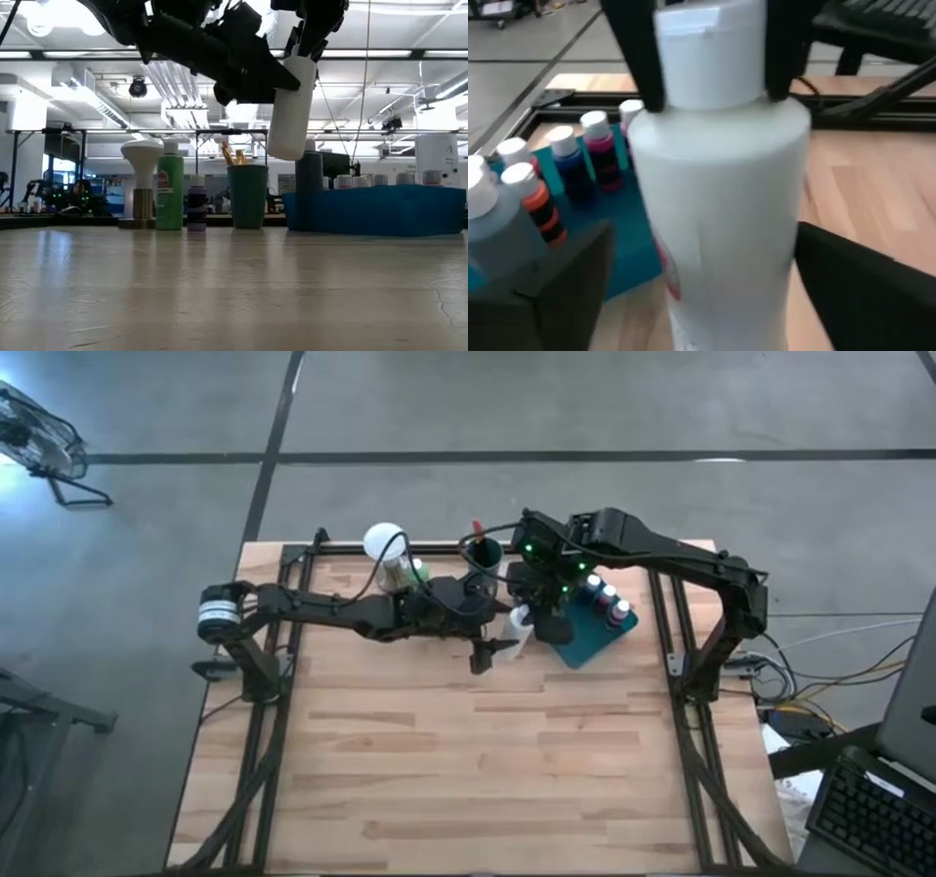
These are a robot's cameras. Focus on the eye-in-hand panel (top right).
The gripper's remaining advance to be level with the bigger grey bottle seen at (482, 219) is 8 cm.
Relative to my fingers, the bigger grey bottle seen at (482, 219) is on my left.
